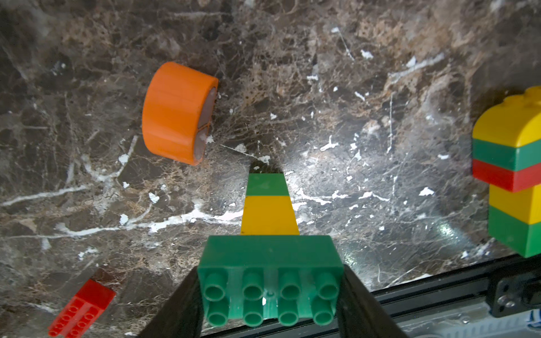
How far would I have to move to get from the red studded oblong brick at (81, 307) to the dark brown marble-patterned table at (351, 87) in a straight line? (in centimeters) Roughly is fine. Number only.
32

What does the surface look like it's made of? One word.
Marble

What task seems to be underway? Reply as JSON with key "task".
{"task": "stacking toy building bricks"}

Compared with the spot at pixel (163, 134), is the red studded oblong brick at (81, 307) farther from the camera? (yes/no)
Yes

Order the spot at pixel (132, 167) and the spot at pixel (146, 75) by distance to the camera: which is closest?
spot at pixel (146, 75)

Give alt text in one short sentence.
A gripper holds a green toy brick above a dark marbled surface with colorful bricks and an orange round object.

